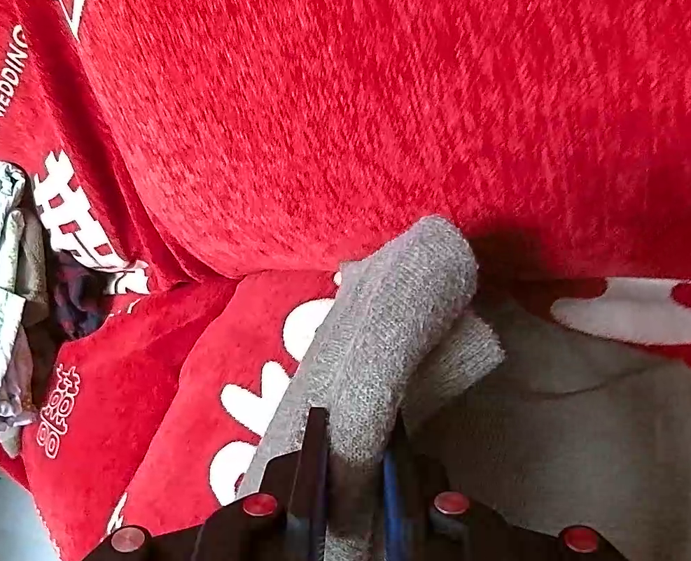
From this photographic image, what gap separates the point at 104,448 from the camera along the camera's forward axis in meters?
0.47

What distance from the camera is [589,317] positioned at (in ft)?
0.71

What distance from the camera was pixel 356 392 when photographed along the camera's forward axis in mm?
111

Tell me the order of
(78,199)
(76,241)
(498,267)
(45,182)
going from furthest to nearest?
(76,241)
(45,182)
(78,199)
(498,267)

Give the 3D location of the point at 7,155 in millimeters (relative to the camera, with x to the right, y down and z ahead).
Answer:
(-648, -255, 613)

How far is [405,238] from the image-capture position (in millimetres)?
142

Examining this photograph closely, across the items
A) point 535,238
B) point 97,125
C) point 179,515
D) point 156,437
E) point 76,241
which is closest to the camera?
point 535,238

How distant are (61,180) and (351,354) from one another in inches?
22.94

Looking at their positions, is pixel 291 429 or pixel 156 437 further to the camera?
pixel 156 437

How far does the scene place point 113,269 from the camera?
2.233ft

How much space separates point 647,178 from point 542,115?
4.6 centimetres

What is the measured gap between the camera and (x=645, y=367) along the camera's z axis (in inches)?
6.76

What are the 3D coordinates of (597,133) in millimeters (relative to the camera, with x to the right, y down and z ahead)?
(88, -53, 126)

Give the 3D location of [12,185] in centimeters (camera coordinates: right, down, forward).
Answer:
(-66.5, -20.5, 65.9)

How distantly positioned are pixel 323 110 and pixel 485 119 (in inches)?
2.91

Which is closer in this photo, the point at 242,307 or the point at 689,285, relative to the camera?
the point at 689,285

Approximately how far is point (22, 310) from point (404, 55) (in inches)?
31.78

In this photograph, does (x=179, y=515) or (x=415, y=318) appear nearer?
(x=415, y=318)

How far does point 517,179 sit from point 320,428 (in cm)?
12.2

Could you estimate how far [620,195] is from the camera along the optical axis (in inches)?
5.51

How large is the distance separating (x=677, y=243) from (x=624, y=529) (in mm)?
126

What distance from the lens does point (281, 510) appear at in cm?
7.7

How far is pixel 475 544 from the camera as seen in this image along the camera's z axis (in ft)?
0.21
